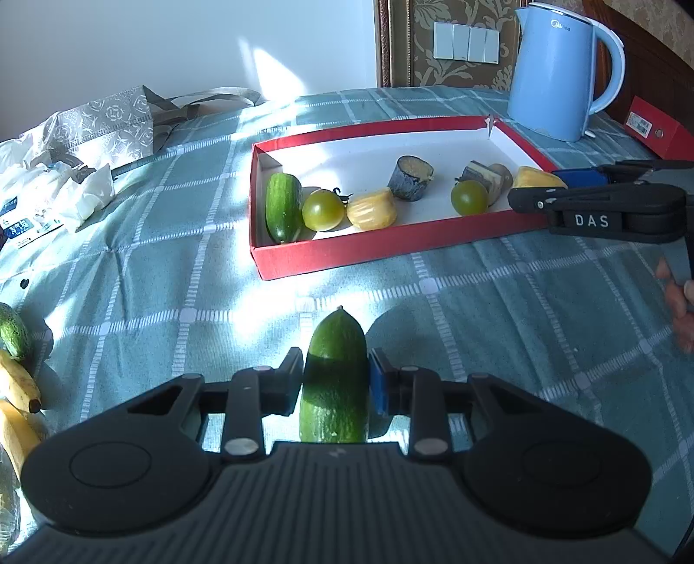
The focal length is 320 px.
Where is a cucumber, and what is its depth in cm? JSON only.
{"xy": [283, 218], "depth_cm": 25.1}
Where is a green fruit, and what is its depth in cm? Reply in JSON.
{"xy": [333, 414], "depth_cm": 12.2}
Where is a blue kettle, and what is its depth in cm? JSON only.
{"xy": [550, 98], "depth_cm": 37.8}
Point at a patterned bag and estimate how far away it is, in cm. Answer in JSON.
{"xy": [116, 130], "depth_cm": 39.0}
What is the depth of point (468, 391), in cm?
8.6
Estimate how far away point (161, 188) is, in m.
0.360
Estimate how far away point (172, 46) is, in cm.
53.0
